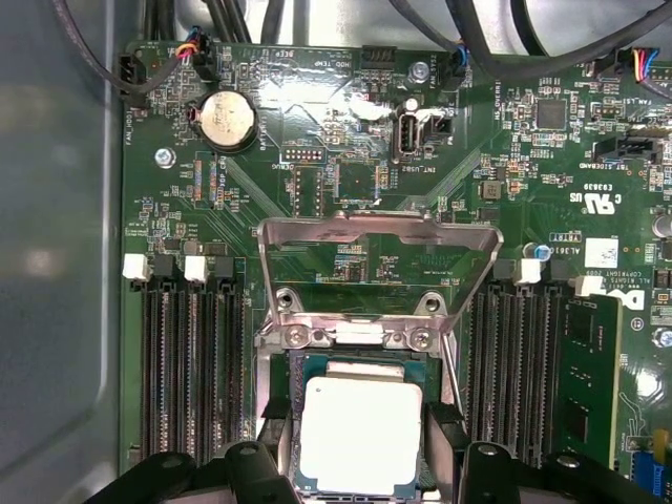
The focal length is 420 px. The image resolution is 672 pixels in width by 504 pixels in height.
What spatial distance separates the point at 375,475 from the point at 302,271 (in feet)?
0.258

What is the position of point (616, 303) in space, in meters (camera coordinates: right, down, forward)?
(0.088, 0.015, 0.129)

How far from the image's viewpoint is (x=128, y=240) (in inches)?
6.18

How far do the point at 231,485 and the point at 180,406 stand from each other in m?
0.077

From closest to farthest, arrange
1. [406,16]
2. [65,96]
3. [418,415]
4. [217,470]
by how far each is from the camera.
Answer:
[217,470], [65,96], [418,415], [406,16]

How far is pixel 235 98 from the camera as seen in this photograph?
0.495 ft

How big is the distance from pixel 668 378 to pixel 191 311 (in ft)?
0.621

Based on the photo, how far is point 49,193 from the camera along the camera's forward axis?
11.9 centimetres

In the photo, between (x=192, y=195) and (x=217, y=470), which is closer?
(x=217, y=470)

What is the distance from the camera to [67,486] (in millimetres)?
134

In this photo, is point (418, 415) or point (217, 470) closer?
point (217, 470)

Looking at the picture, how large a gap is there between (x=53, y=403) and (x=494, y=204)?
0.165 metres

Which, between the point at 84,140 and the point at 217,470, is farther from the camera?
the point at 84,140

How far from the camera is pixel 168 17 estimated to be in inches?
6.66

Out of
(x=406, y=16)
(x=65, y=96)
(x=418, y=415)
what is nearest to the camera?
(x=65, y=96)

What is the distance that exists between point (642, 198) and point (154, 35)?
20.6cm

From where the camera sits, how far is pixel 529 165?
160 mm

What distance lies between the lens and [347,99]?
0.517 feet

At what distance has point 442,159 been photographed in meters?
0.159

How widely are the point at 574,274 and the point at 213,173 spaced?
0.145 metres

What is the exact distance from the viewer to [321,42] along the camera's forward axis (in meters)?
0.170

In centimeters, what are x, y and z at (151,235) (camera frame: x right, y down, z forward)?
(-7.0, -0.8, 15.7)

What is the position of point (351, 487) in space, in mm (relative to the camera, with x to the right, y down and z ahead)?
(6, 83, 149)
